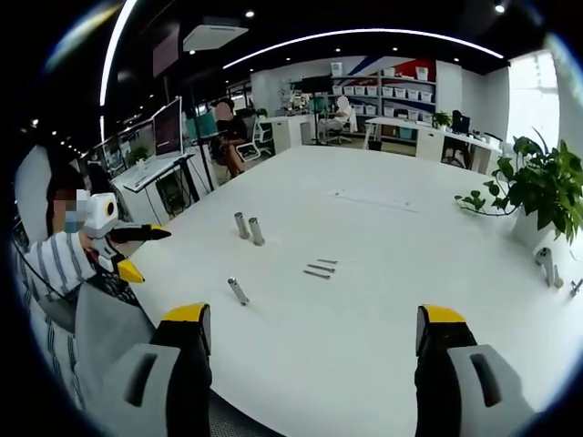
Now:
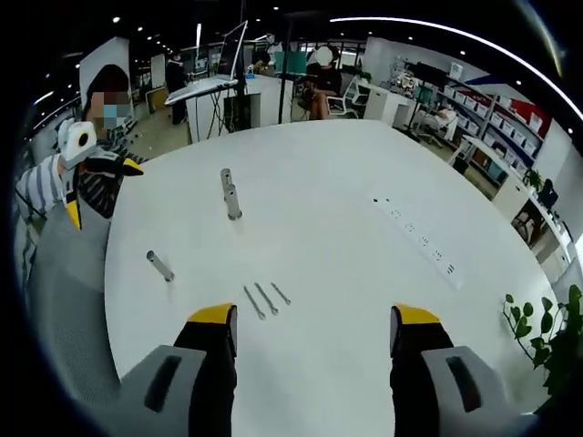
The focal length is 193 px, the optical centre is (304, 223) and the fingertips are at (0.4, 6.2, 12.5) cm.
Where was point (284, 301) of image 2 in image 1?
[332, 263]
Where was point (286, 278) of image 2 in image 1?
[323, 252]
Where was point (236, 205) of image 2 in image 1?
[259, 232]
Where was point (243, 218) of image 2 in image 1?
[265, 240]
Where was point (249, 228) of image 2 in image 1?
[274, 243]
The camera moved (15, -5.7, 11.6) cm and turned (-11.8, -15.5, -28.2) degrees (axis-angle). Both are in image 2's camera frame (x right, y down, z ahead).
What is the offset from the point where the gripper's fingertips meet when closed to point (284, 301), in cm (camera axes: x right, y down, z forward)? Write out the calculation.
In image 1: (332, 263)
Lens distortion: small
Corrected for the turn = (332, 263) rotated by (11.8, 15.5, 28.2) degrees = (371, 247)
Disparity in x = 371 - 284 = 87 px
Pixels from centre = 371 - 304 = 67 px
Depth = (focal length × move right - pixels from centre × move ahead) / disparity = (193 × 15 - 67 × 11.6) / 87 = (2895 - 777.2) / 87 = 2117.8 / 87 = 24.3 cm
Right of the camera ≈ -2.7 cm
Down from the camera ≈ 10.6 cm
From the fingertips = (right, down, depth) - fingertips = (-2.7, 10.6, 24.3) - (0.4, 6.2, 12.5) = (-3.1, 4.4, 11.8) cm
Is that point where the fingertips would close? no
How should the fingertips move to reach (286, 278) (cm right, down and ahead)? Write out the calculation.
In image 1: (323, 252)
Lens distortion: small
Corrected for the turn = (323, 252) rotated by (11.8, 15.5, 28.2) degrees = (369, 233)
Disparity in x = 369 - 286 = 83 px
Pixels from centre = 369 - 304 = 65 px
Depth = (focal length × move right - pixels from centre × move ahead) / disparity = (193 × 15 - 65 × 11.6) / 83 = (2895 - 754) / 83 = 2141 / 83 = 25.8 cm
Right of the camera ≈ -2.5 cm
Down from the camera ≈ 7.6 cm
From the fingertips = (right, down, depth) - fingertips = (-2.5, 7.6, 25.8) - (0.4, 6.2, 12.5) = (-2.9, 1.4, 13.3) cm
Is that point where the fingertips would close? no
